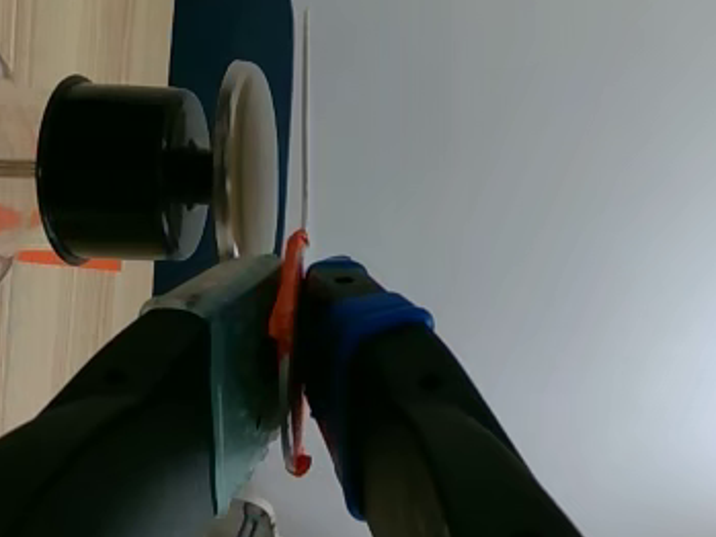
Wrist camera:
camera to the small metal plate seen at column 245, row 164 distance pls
roughly 16 cm
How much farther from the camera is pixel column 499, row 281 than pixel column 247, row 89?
roughly 134 cm
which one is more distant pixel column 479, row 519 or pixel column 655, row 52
pixel column 655, row 52
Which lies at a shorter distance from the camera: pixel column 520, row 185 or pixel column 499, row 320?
pixel column 520, row 185
